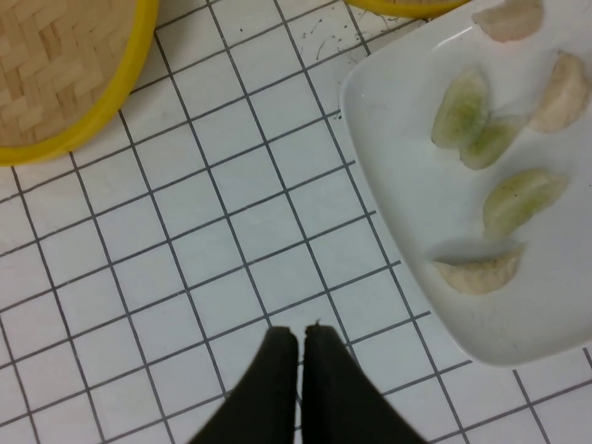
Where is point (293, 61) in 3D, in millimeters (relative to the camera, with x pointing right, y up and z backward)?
(-2, 120, -420)

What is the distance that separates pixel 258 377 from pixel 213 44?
379mm

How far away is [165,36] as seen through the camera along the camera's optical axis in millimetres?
434

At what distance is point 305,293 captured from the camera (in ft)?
1.299

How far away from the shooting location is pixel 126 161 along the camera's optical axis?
42.4 cm

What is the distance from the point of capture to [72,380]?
0.406 m

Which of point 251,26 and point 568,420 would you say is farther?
point 251,26

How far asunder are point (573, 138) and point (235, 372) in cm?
28.4

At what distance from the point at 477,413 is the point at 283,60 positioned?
0.285 metres

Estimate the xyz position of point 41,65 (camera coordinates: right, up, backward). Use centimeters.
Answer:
(-19.3, 11.9, -42.4)

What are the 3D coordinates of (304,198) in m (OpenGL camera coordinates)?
(0.006, 0.017, -0.405)

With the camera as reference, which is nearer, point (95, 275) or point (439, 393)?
point (439, 393)

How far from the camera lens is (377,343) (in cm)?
38.6

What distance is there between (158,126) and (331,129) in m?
0.132

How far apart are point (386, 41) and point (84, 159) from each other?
0.806ft

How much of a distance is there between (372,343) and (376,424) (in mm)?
317

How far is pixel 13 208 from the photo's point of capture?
42.9cm

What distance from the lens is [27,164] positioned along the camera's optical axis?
41.5cm

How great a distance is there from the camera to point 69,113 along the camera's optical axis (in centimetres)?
40.8

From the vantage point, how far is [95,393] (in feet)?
1.321

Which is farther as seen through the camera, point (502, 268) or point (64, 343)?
point (64, 343)
